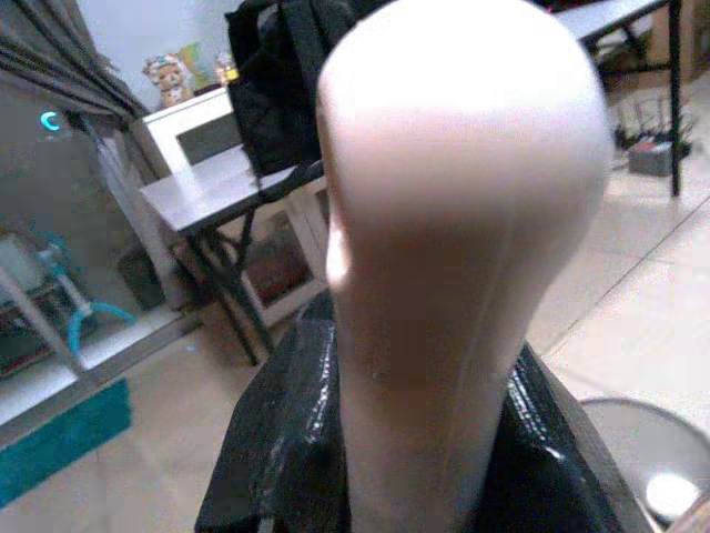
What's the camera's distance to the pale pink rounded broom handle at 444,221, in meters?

0.050 m

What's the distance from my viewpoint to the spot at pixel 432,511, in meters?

0.060 m

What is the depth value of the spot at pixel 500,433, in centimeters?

6.0 cm

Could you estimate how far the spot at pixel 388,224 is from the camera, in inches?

2.0 in

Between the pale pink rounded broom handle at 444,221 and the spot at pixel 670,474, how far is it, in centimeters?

80.3 cm

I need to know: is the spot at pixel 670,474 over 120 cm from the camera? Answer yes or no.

no

